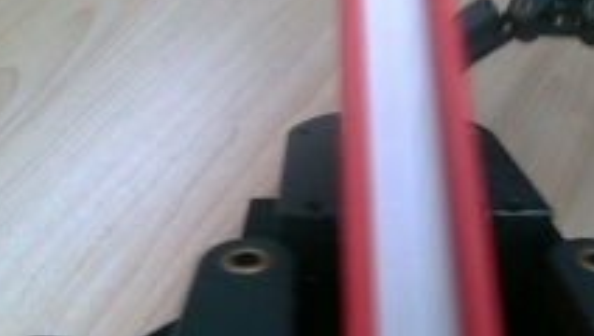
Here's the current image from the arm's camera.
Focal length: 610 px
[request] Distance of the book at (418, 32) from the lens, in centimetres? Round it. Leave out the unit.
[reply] 8
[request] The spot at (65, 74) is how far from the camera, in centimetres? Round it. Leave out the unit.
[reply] 29
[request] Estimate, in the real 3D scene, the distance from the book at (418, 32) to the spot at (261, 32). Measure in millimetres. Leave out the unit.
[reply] 262
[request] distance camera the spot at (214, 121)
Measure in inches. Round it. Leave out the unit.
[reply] 12
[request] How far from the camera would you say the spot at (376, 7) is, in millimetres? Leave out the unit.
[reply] 83
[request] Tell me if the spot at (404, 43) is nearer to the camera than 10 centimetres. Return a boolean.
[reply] true
